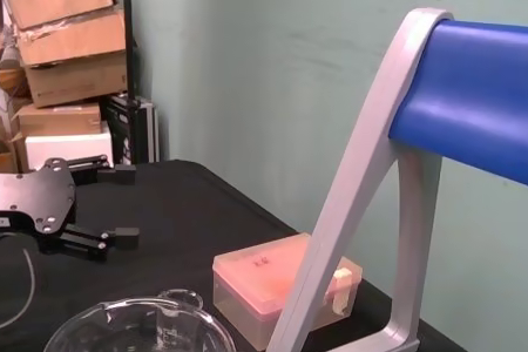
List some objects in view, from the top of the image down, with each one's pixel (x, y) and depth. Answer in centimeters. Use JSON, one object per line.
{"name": "cardboard box", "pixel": [85, 119], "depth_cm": 174.4}
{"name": "white box", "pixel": [39, 149], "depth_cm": 169.3}
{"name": "clear plastic box", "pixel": [251, 285], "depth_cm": 40.2}

